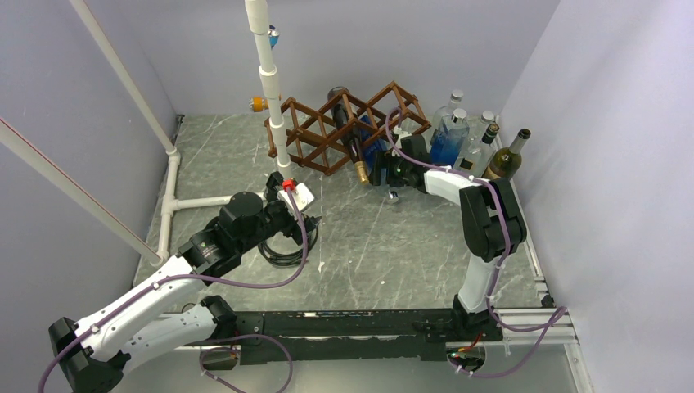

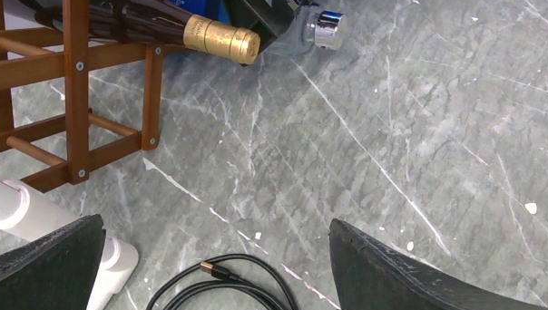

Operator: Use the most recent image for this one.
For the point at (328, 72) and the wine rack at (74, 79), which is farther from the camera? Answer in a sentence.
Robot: The farther one is the point at (328, 72).
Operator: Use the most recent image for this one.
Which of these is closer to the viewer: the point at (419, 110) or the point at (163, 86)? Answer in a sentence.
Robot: Pretty sure it's the point at (419, 110).
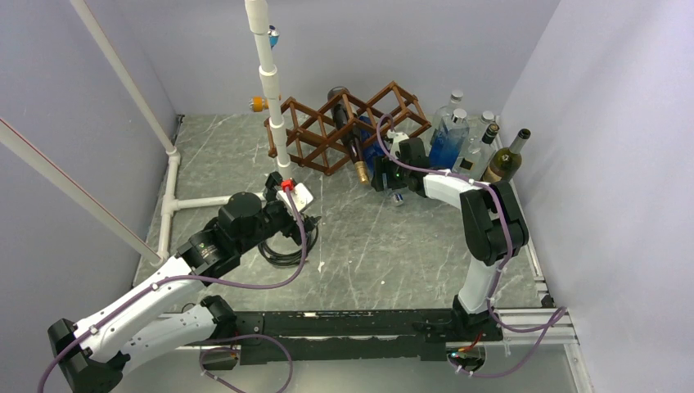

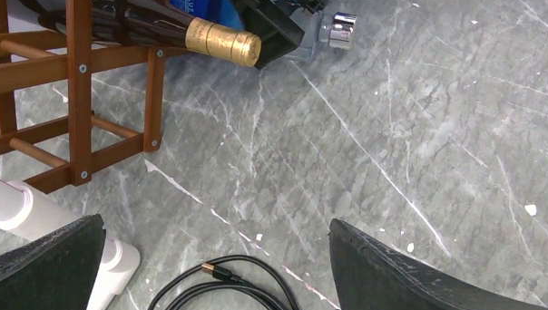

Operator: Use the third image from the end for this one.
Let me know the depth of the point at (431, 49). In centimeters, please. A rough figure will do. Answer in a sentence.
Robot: The point at (431, 49) sits about 45 cm away.
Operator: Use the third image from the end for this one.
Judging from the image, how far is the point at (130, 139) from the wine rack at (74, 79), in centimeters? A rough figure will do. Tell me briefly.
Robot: Approximately 12 cm.
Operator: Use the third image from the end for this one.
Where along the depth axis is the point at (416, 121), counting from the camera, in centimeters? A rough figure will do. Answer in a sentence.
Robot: The depth is 42 cm.
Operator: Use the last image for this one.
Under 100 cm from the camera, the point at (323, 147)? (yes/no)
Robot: Yes.
